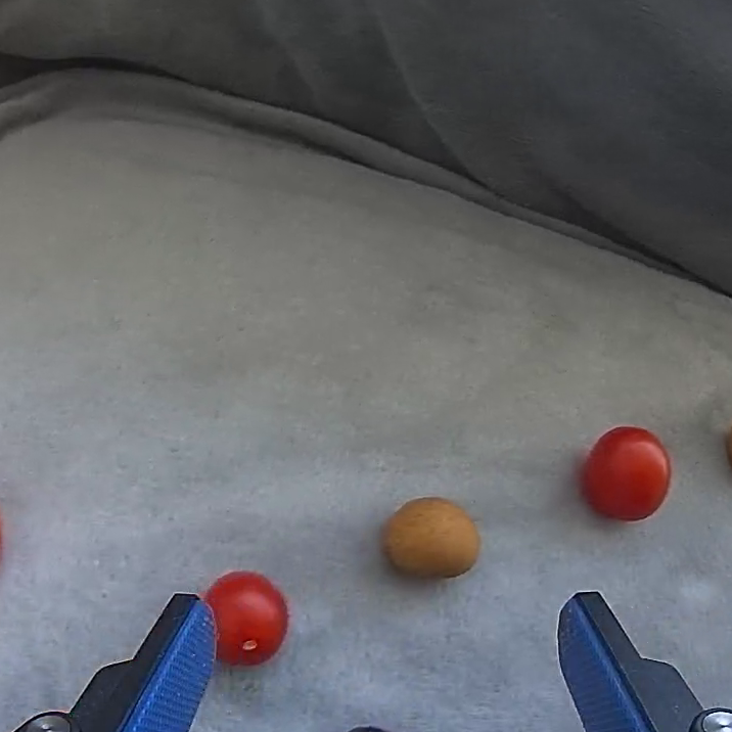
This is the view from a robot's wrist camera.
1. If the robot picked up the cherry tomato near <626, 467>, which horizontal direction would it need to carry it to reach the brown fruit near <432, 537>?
left
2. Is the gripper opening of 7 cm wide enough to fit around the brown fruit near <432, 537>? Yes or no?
yes
